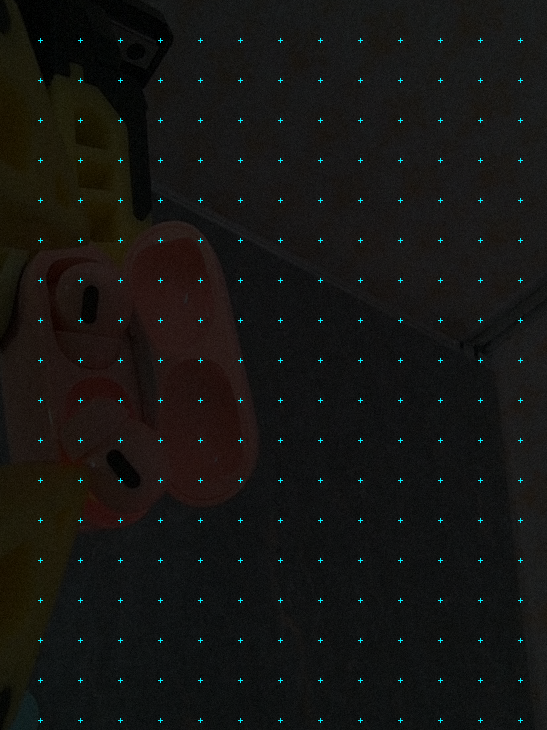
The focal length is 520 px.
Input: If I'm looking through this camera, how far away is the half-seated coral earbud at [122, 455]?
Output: The distance from the camera to the half-seated coral earbud at [122, 455] is 0.098 m.
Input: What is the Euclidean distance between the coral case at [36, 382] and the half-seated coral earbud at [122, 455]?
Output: The 3D distance between the coral case at [36, 382] and the half-seated coral earbud at [122, 455] comes to 0.023 m.
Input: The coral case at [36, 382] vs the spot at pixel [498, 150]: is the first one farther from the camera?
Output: Nope.
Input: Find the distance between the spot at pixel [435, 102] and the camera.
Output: The picture puts the spot at pixel [435, 102] at a depth of 0.619 m.
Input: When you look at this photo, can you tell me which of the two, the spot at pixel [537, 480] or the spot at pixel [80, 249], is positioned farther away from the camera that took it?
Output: Comparing the spot at pixel [537, 480] with the spot at pixel [80, 249], the object at greater depth is the spot at pixel [537, 480].
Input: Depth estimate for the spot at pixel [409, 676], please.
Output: The camera is separated from the spot at pixel [409, 676] by 0.484 m.
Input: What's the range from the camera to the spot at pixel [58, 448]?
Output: The distance between the lens and the spot at pixel [58, 448] is 0.098 m.
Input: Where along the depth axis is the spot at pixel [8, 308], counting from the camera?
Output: The spot at pixel [8, 308] is at a depth of 0.104 m.
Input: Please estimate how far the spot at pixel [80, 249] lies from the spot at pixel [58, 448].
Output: From the spot at pixel [80, 249] to the spot at pixel [58, 448] it is 0.043 m.
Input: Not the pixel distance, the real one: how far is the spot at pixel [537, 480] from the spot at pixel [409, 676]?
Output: In the real scene, the spot at pixel [537, 480] and the spot at pixel [409, 676] are separated by 0.307 m, point to point.
